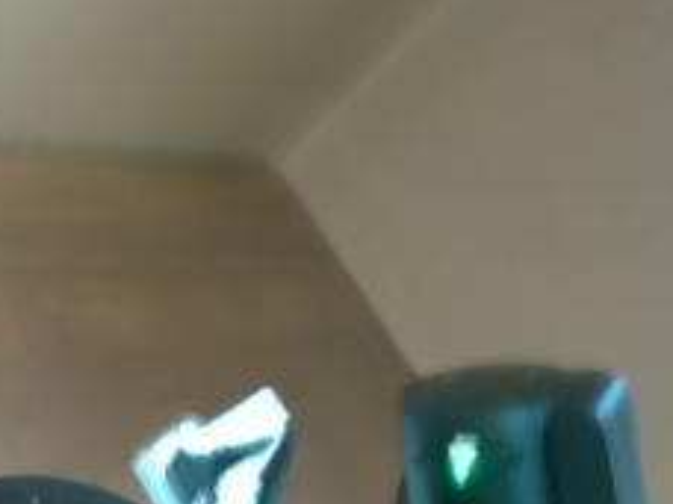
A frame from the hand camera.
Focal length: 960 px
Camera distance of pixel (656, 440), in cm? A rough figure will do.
Maybe 84 cm.
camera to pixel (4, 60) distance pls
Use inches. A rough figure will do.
27 in or so.
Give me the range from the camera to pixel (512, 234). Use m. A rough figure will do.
It's 0.92 m away.
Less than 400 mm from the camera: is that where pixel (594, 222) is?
no
